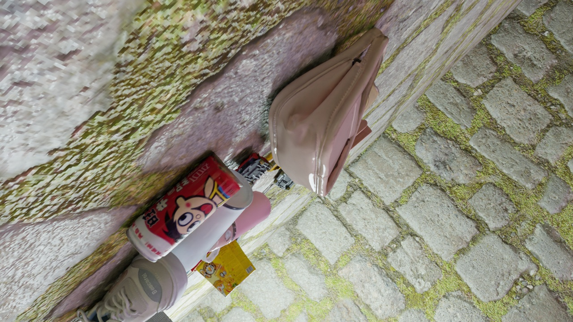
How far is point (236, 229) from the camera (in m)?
0.730
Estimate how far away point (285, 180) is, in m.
0.915
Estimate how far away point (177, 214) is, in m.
0.445
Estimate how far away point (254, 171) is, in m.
0.599
